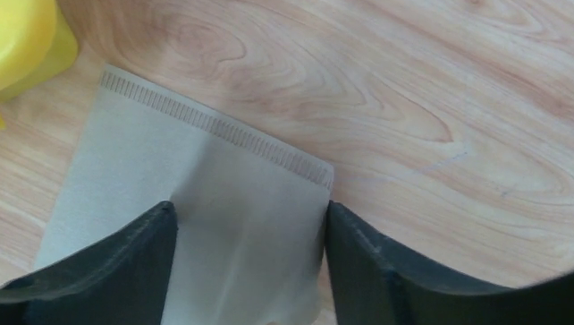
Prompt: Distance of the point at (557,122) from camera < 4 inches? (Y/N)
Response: N

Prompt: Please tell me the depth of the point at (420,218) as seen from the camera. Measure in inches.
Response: It's roughly 6.3 inches from the lens.

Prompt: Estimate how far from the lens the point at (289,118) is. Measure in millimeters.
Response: Estimated at 151 millimeters.

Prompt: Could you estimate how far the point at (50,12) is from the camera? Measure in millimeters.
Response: 88 millimeters or so.

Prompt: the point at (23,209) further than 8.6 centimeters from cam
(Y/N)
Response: Y

